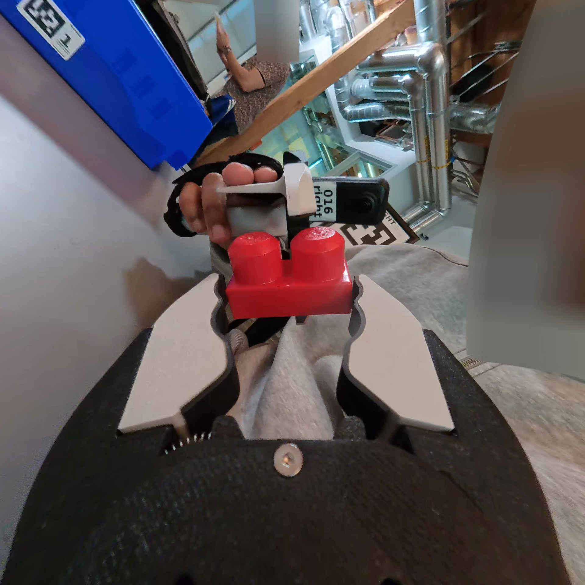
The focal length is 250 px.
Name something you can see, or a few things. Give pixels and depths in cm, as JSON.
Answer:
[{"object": "red block", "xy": [288, 278], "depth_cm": 12.5}]

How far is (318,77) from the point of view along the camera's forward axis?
93.04 inches

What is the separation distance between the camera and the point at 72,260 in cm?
14.0

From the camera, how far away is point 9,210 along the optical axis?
12.4cm

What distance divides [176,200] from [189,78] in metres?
1.54

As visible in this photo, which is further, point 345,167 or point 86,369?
point 345,167

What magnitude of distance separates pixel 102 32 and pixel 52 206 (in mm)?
224

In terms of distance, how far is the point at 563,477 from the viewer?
155 millimetres

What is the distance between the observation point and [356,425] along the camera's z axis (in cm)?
5.9

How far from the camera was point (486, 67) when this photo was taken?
7.910 ft

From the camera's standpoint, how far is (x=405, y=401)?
65 mm

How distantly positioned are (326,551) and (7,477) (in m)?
0.10

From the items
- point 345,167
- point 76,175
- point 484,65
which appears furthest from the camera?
point 345,167

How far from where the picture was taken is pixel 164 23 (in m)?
1.11

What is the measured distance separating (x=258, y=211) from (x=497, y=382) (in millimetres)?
246

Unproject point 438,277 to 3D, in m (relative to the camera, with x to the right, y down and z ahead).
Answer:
(0.179, -0.018, 0.301)

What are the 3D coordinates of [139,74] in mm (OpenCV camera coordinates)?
(-165, -235, 264)

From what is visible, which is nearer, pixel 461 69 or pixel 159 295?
pixel 159 295
